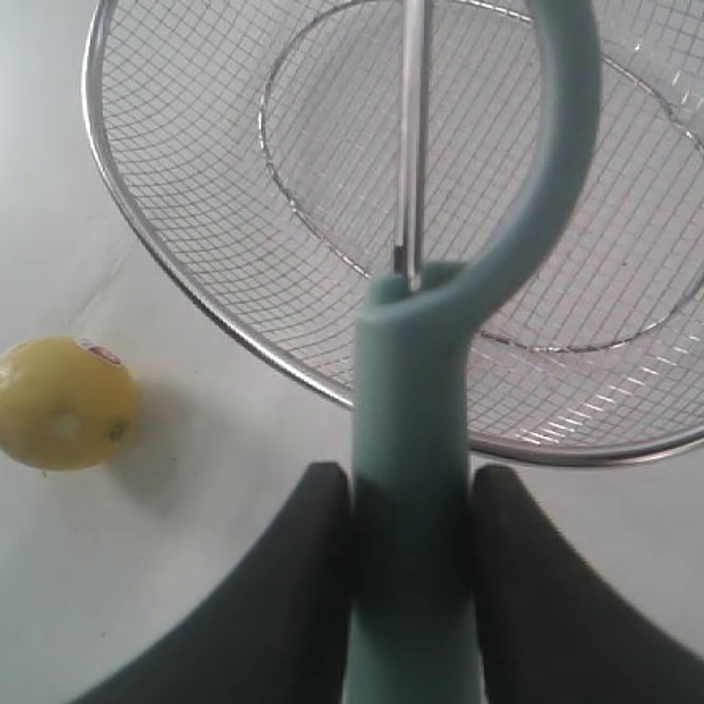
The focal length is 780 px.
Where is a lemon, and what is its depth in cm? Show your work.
Pixel: (60, 404)
Edge pixels: (39, 468), (81, 344)
Size in the image = √((81 − 39)² + (468 − 344)²) = 131 px
Physical size ≈ 5.3 cm
Depth = focal length × physical size ÷ size in the image = 780 × 5.3 ÷ 131 = 31.6 cm
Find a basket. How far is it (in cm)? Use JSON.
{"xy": [609, 456], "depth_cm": 22.4}
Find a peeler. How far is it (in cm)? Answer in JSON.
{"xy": [412, 397], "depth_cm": 11.0}
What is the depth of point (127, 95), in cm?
32.8
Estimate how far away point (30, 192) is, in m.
0.39
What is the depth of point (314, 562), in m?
0.09
